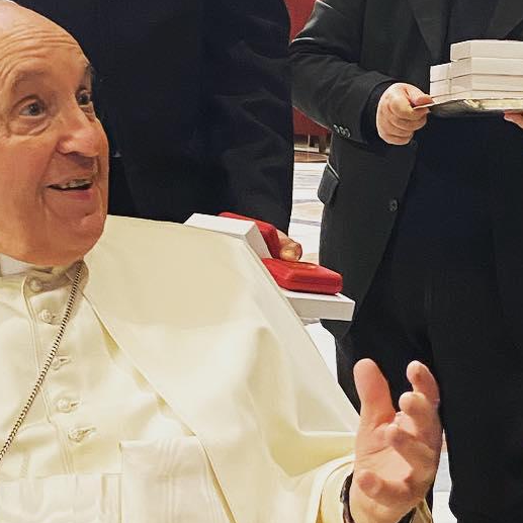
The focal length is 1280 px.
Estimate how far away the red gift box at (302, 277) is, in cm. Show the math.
Endpoints: (266, 270), (341, 278)
Real size ≈ 12.0 cm
Size in the image = √((341 - 266)² + (278 - 270)²) = 75 px
Depth = focal length · real size / size in the image = 1280 · 12.0 / 75 = 204.8 cm
